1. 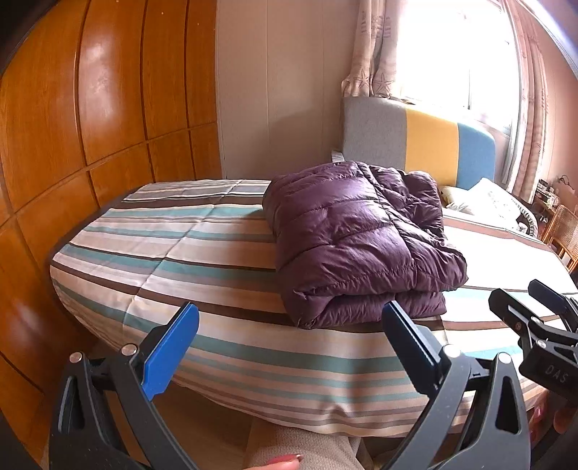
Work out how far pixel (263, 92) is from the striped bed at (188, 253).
56.3 inches

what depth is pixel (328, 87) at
47.8 inches

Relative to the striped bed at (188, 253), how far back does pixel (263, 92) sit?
37.5 inches

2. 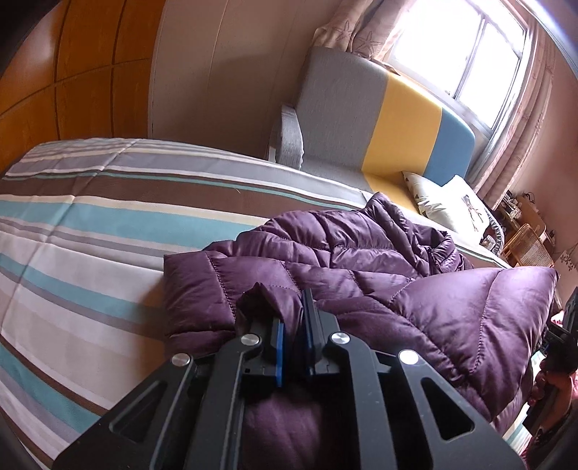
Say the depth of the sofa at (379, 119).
33.6 inches

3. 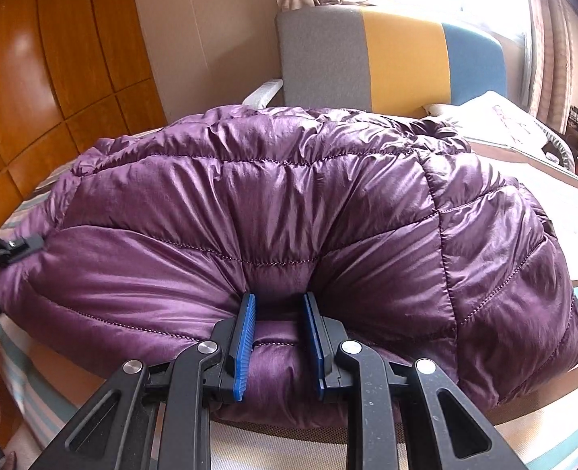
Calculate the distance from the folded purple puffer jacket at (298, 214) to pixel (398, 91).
41.1 inches

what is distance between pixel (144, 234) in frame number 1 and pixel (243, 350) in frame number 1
15.0 inches

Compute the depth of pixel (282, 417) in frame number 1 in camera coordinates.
6.7 inches

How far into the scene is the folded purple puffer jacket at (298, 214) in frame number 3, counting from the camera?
4.5 inches

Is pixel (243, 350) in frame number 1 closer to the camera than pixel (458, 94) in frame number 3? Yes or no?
Yes

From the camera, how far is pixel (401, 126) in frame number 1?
40.4 inches

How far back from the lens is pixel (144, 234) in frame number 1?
17.1 inches

